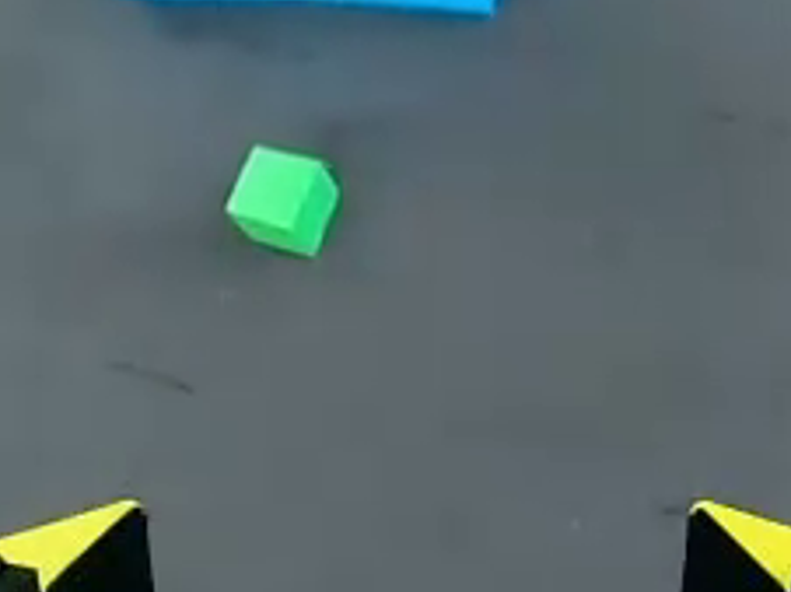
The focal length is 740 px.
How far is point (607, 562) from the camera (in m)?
0.231
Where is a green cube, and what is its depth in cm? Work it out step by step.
Location: (285, 201)
Opposite edges: (237, 184), (333, 216)
Span in the image = √((333 − 237)² + (216 − 184)²) = 101 px
True span ≈ 4.0 cm
Depth = focal length × true span ÷ span in the image = 740 × 4.0 ÷ 101 = 29.3 cm
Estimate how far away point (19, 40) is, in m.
0.386
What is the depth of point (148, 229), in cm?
31.3
